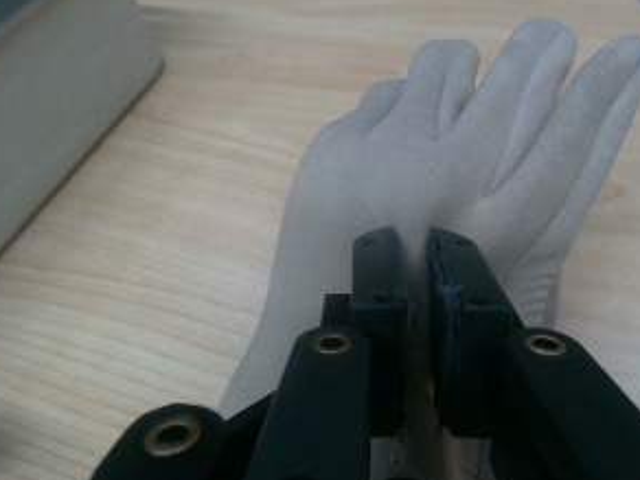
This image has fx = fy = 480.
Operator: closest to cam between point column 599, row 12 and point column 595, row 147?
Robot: point column 595, row 147
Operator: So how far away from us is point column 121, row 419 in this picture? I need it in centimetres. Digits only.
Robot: 17.8
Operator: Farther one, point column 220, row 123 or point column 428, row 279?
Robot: point column 220, row 123
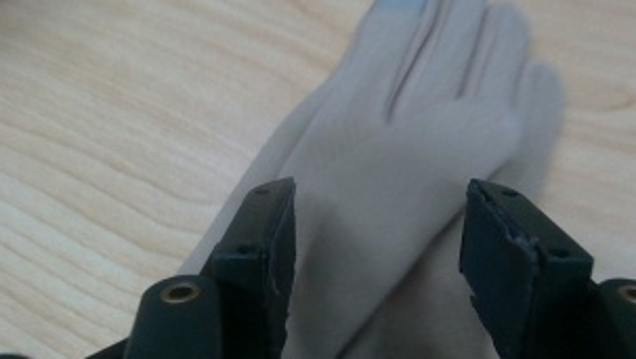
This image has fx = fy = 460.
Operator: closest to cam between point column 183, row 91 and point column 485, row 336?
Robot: point column 485, row 336
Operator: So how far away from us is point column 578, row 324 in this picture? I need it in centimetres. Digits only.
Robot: 6.8
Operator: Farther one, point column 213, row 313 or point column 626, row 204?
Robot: point column 626, row 204
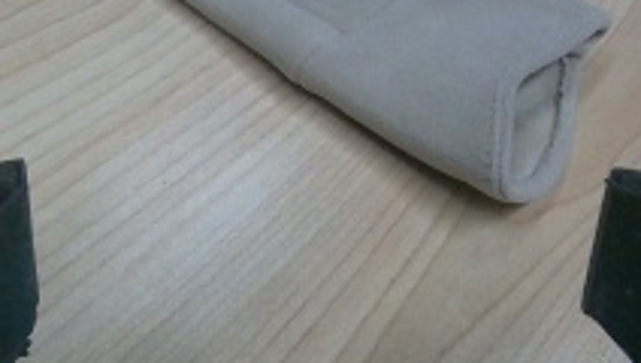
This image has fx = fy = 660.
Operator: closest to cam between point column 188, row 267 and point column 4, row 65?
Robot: point column 188, row 267
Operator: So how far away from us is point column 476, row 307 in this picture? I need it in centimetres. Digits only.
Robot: 13.7
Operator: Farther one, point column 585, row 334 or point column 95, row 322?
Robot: point column 585, row 334
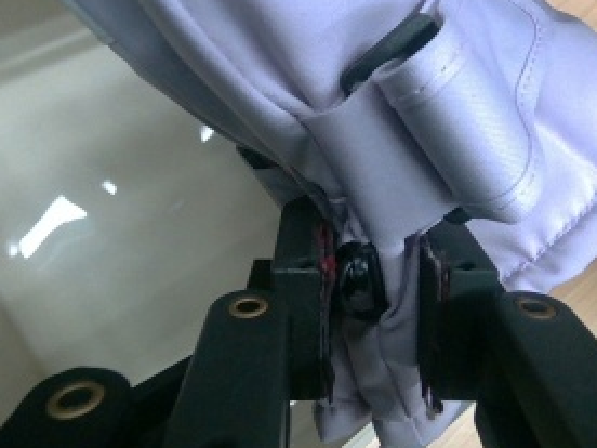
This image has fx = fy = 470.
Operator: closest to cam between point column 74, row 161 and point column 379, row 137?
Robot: point column 379, row 137
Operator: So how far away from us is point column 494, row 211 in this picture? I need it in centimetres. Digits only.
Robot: 8.0
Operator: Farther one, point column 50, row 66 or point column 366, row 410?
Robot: point column 50, row 66
